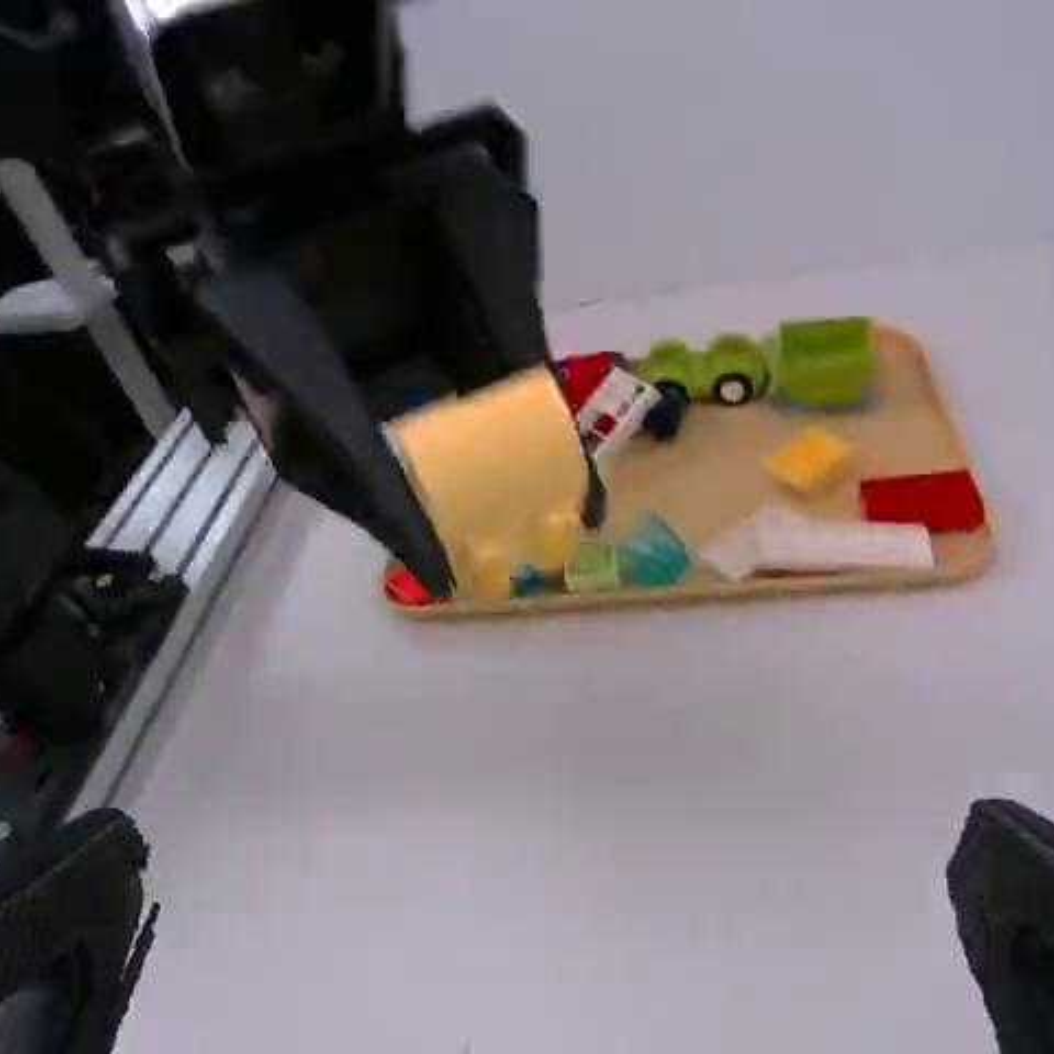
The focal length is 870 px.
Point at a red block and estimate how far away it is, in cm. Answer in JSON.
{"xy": [936, 499], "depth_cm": 50.7}
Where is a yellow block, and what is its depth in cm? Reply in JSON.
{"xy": [815, 460], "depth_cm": 55.8}
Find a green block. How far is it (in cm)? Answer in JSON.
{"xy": [824, 367], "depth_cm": 58.9}
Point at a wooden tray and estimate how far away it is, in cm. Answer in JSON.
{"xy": [703, 481], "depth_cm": 59.6}
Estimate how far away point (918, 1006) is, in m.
0.338
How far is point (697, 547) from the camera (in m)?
0.549
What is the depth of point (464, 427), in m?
0.156
